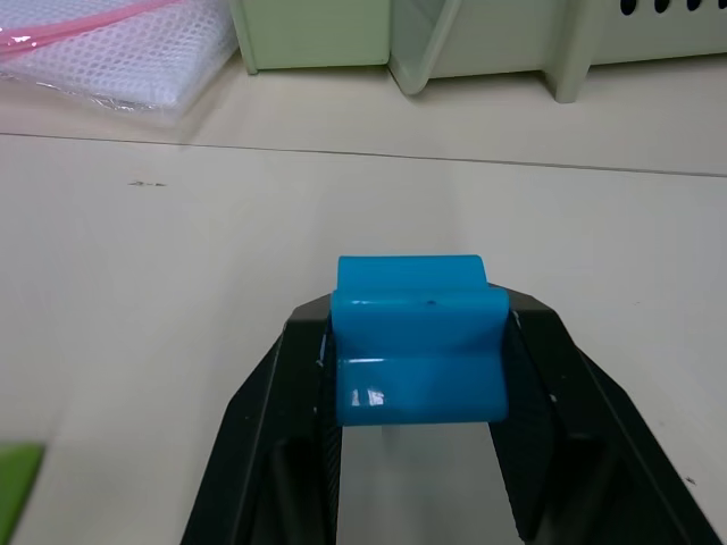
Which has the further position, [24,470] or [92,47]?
[92,47]

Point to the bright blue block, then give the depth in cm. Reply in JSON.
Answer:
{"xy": [419, 353], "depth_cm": 7.7}

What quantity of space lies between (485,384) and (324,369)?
0.093 ft

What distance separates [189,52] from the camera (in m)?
0.209

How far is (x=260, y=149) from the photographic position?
190mm

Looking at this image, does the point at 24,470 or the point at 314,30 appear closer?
the point at 24,470

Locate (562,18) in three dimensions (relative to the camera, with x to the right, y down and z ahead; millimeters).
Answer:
(93, -116, 203)

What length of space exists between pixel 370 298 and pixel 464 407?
24mm

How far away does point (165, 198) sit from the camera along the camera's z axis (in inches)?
6.55

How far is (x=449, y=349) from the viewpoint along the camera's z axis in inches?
3.02

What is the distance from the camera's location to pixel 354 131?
20.4 centimetres

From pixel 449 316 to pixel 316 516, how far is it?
0.119 ft

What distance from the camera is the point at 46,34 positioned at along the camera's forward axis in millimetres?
204

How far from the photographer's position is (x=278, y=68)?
226mm

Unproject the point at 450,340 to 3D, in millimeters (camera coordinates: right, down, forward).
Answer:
(15, 12, 76)

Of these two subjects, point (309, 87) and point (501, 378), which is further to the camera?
point (309, 87)

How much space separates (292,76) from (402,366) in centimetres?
19.9

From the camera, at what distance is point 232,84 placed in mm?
223
